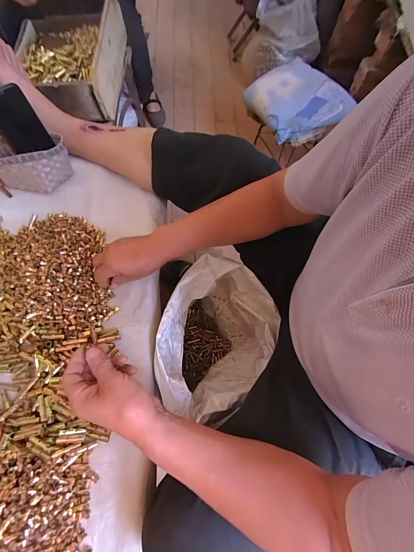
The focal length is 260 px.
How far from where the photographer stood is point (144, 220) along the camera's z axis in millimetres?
566

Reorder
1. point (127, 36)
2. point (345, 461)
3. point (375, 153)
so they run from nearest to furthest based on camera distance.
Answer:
point (375, 153) → point (345, 461) → point (127, 36)

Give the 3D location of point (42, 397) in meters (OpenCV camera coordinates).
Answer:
(-0.266, 0.197, 0.424)

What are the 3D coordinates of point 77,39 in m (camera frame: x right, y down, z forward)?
(-0.493, -0.900, 0.994)

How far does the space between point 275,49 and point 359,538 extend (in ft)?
6.341

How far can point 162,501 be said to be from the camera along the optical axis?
0.351 meters

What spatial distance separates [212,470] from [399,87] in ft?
1.357

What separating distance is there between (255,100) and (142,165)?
0.798 meters

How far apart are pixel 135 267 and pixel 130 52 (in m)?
1.132

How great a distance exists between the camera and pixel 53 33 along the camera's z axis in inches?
38.46

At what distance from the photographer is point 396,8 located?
3.990 feet

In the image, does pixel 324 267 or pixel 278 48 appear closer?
pixel 324 267

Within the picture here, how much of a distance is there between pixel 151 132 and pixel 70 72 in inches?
21.90

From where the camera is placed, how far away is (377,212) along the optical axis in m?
0.253

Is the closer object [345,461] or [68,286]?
[345,461]

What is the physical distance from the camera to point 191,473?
28.9 cm

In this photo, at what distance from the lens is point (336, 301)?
1.025 ft

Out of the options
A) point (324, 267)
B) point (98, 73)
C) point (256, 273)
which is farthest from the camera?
point (98, 73)

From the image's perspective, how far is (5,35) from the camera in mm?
1031

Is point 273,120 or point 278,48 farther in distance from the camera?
point 278,48

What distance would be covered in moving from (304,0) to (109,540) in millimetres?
2181

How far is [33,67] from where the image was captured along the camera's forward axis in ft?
2.682

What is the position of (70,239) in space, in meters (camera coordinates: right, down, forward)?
(-0.270, -0.072, 0.517)
